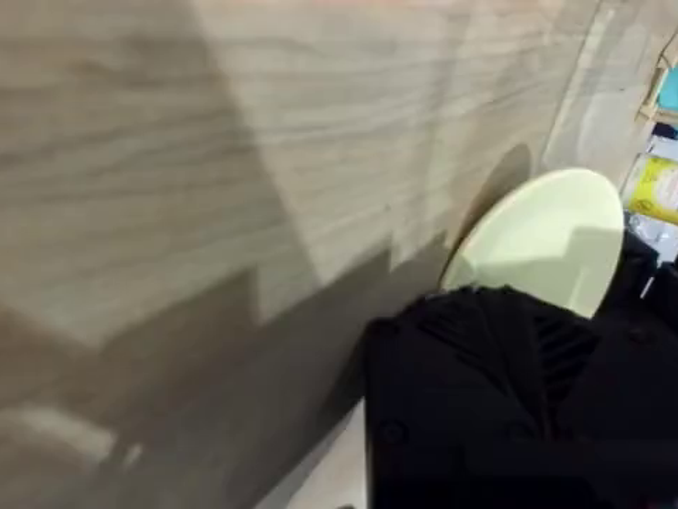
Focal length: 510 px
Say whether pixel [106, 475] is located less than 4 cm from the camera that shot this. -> No.
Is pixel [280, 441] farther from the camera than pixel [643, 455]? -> Yes.
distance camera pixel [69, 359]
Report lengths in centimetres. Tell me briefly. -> Estimated at 7.0 cm.
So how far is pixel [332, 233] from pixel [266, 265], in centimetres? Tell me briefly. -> Around 2.2 cm, point to point.
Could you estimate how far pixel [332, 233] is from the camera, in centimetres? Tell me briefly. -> The camera is 11.6 cm from pixel [332, 233].
